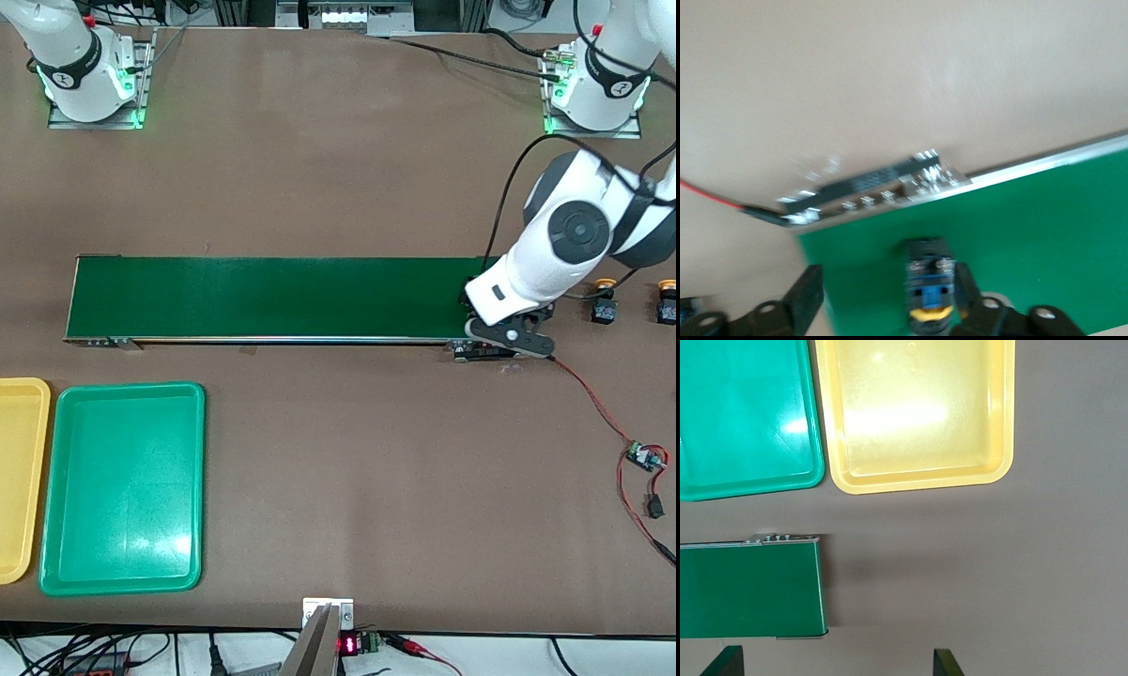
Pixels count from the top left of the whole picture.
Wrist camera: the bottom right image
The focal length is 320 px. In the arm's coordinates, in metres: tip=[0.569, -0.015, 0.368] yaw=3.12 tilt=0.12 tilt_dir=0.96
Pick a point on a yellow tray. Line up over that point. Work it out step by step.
Yellow tray: pixel (919, 412)
Going straight down, the gripper lands at: (869, 526)
Gap right in the image ≈ 0.075 m
Gap up in the image ≈ 0.174 m
Image right, in the arm's axes = (cos(yaw), sin(yaw)) = (cos(3.12), sin(3.12)) = (-1.000, 0.022)
Image up, in the arm's axes = (-sin(yaw), cos(yaw)) = (-0.022, -1.000)
Move = gap right * image right + gap up * image up = 0.075 * (-1.000, 0.022) + 0.174 * (-0.022, -1.000) = (-0.079, -0.172) m
New position = tip + move = (0.569, -0.015) + (-0.079, -0.172) = (0.490, -0.187) m
Distance to move = sqrt((-0.079)^2 + (-0.172)^2) = 0.189 m
Already lined up (within 0.02 m)? 0.189 >= 0.02, so no
